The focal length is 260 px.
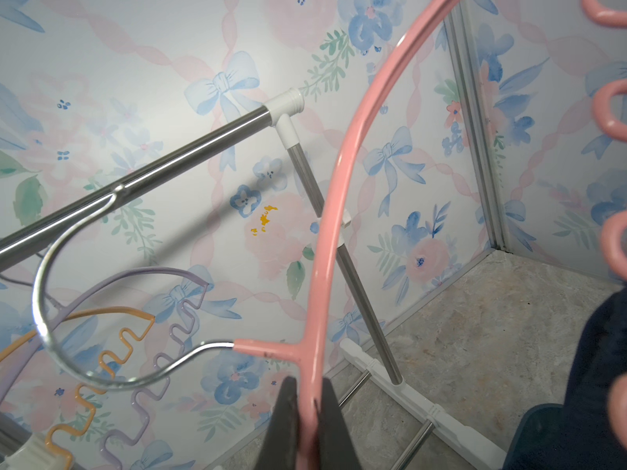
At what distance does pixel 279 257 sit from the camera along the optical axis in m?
0.601

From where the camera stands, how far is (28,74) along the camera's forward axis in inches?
16.10

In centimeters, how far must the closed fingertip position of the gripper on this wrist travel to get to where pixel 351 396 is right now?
55.1

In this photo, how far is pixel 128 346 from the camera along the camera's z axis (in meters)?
0.521

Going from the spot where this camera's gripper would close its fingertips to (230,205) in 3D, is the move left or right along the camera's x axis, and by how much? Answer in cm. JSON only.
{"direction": "left", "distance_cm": 17.1}

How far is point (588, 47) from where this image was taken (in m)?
0.452

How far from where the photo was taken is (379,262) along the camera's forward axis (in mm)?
695

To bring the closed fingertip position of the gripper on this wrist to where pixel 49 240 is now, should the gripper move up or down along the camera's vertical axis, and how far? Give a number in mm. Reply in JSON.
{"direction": "up", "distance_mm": 47}

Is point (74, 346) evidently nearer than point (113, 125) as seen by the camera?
No

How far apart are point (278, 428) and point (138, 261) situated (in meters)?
0.543

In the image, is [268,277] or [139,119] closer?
[139,119]

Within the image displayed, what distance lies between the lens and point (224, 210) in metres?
0.541

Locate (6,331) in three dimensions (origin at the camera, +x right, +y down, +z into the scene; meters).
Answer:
(-0.528, 0.156, 0.449)

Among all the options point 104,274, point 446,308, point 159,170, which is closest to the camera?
point 159,170

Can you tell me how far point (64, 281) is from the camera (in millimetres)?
468

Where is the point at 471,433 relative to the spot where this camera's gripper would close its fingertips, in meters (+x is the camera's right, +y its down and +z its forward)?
(0.245, 0.236, 0.308)

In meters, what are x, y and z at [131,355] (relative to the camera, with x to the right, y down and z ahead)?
(-0.367, 0.228, 0.527)

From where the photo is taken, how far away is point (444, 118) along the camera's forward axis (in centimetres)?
66.8

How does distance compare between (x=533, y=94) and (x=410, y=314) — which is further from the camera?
(x=410, y=314)

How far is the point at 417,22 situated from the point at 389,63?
19 millimetres

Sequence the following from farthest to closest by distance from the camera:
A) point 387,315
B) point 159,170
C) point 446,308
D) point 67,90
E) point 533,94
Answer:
point 387,315 → point 446,308 → point 533,94 → point 67,90 → point 159,170

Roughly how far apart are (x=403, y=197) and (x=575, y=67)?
0.367m

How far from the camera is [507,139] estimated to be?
640 millimetres

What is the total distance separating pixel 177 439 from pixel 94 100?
0.664 m

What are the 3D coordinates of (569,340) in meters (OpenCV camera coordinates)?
(0.481, 0.186, 0.489)

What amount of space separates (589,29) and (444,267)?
20.89 inches

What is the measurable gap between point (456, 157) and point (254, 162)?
53.2 centimetres
